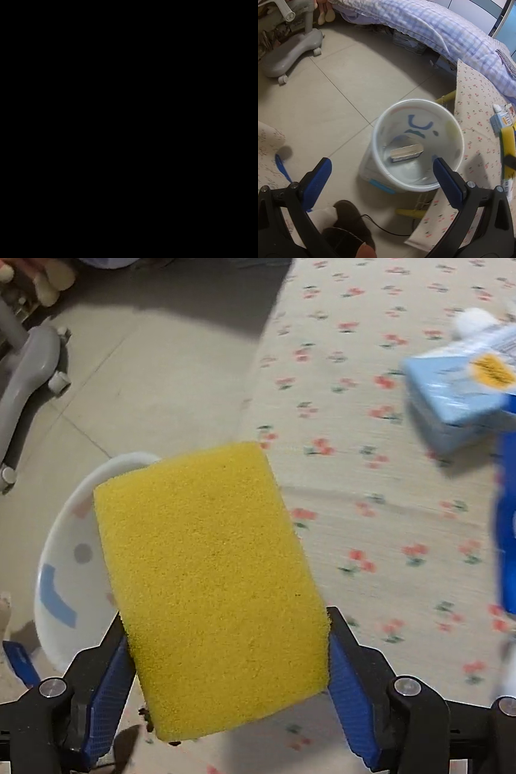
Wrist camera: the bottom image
Operator: how far away is the pale blue carton @ (482, 377) from the camera in this shot
Tell me briefly.
Robot: Roughly 15.2 cm from the viewpoint.
Operator: Where along the depth axis is the yellow sponge @ (211, 588), counting from the camera? Answer in a sentence.
Robot: Its depth is about 10.4 cm.
Operator: Please check if the yellow sponge @ (211, 588)'s width goes beyond 2 cm. Write 1 for yes and 0 for no.
Robot: 1
Operator: Identify the one closer to the camera: the flowered tablecloth @ (376, 531) or the white bucket @ (69, 543). Tell me briefly.
Robot: The flowered tablecloth, I think.
Operator: How far is the white bucket @ (69, 543) to the pale blue carton @ (482, 377)? Answer in a sentence.
Robot: They're about 35.8 cm apart.
